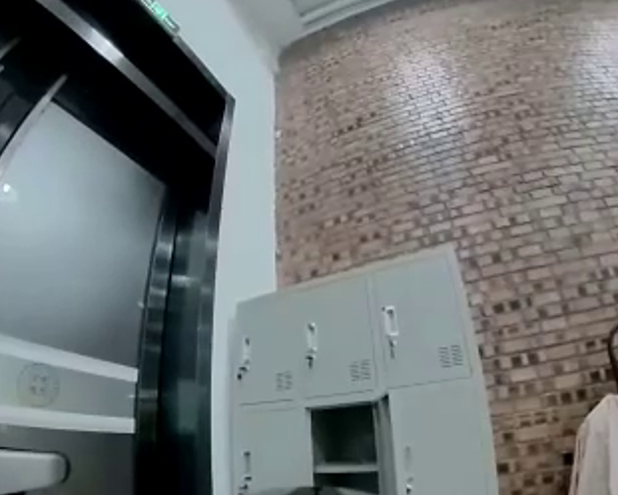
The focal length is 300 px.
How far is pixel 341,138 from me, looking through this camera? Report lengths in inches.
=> Close to 81.5 in.
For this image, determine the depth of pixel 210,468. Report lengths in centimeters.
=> About 77.6 cm from the camera.
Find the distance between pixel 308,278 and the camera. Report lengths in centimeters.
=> The depth is 164.0 cm.
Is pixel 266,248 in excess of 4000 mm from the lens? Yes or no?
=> No
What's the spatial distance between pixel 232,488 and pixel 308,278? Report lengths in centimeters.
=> Around 109.0 cm, point to point.
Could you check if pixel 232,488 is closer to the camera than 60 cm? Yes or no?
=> No
